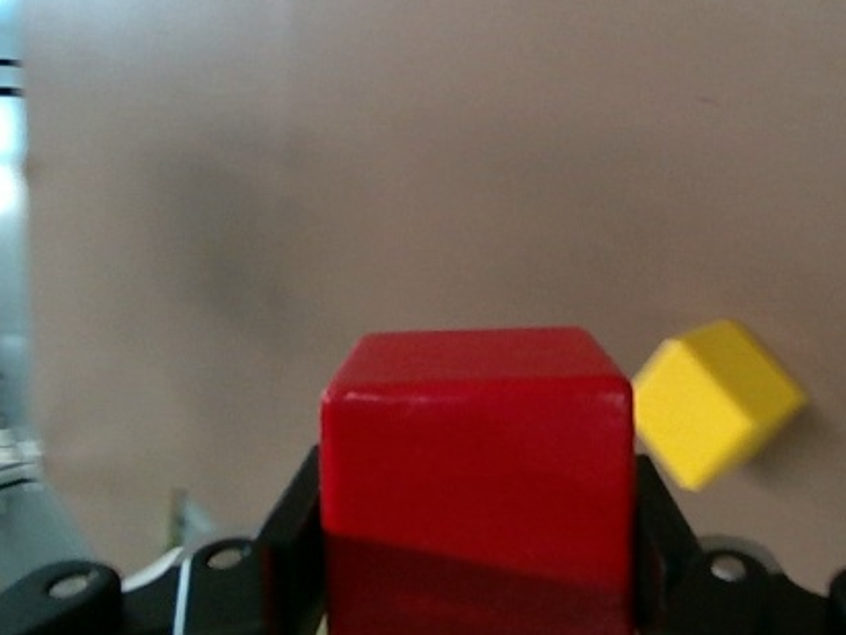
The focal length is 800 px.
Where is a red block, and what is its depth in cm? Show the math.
Pixel: (477, 467)
Edge pixels: (323, 512), (633, 502)
Size in pixels = sqrt((633 - 323)^2 + (512 - 502)^2) = 310 px
Real size: about 5.0 cm
Depth = focal length * real size / size in pixels = 800 * 5.0 / 310 = 12.9 cm
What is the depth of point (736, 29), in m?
0.364
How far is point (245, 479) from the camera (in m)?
0.747
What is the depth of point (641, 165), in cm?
40.5
